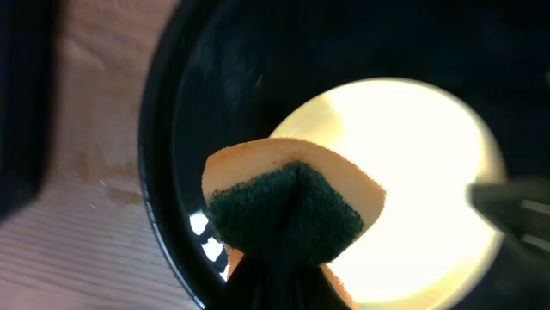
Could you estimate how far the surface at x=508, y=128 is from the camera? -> 213 millimetres
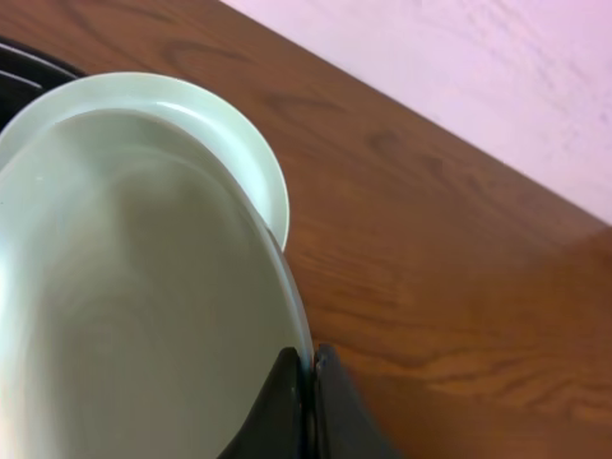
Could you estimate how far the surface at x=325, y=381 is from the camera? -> 74 millimetres
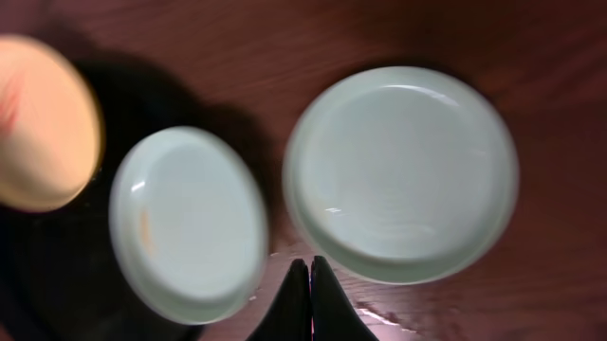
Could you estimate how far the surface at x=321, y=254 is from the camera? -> 288 millimetres
